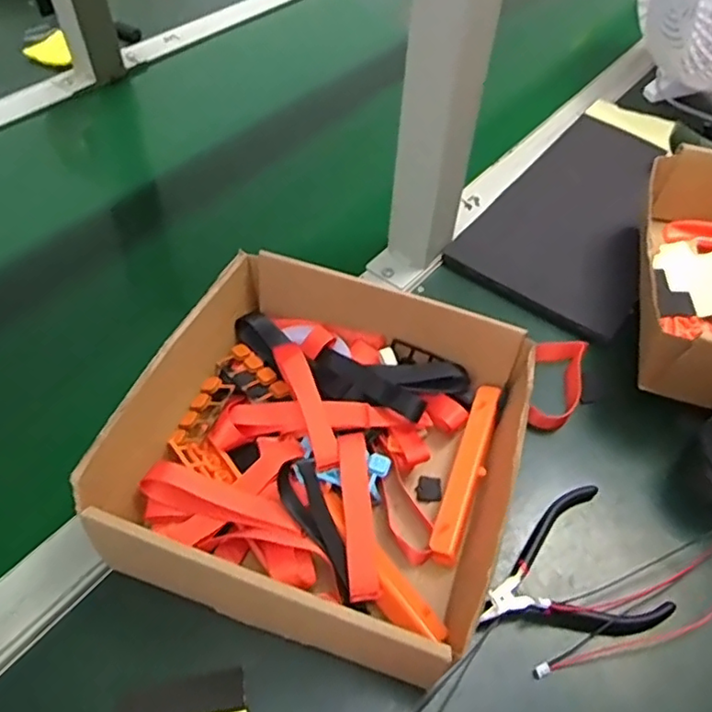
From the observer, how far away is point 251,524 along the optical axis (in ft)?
1.109

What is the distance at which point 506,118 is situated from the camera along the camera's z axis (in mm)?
1788

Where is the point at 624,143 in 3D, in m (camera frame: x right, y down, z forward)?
(0.286, -0.226, 0.633)

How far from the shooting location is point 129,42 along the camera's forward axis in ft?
2.398

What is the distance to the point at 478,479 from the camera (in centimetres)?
36.7

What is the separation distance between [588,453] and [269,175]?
0.470 metres

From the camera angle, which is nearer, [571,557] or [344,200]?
[571,557]

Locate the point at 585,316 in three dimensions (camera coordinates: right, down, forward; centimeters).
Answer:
(18.1, -3.1, 47.0)

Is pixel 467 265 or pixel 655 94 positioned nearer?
pixel 467 265

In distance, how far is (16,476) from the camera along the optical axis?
438 millimetres

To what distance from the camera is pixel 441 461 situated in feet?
1.286

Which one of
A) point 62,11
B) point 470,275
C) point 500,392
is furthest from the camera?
point 62,11

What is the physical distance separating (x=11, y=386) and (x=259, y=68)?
0.548 meters

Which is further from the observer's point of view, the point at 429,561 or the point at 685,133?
the point at 685,133

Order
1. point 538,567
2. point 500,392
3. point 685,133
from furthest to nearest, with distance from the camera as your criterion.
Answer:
point 685,133 > point 500,392 > point 538,567

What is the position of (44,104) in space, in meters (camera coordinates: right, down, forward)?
(-0.330, -0.268, 0.652)

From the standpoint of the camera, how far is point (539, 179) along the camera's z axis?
595mm

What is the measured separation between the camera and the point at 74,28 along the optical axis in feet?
2.083

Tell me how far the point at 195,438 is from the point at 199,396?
0.096 feet

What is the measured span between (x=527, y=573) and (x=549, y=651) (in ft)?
0.136

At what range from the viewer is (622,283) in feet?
1.634

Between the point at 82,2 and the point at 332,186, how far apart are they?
0.309 meters

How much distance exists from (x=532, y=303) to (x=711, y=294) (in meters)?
0.136
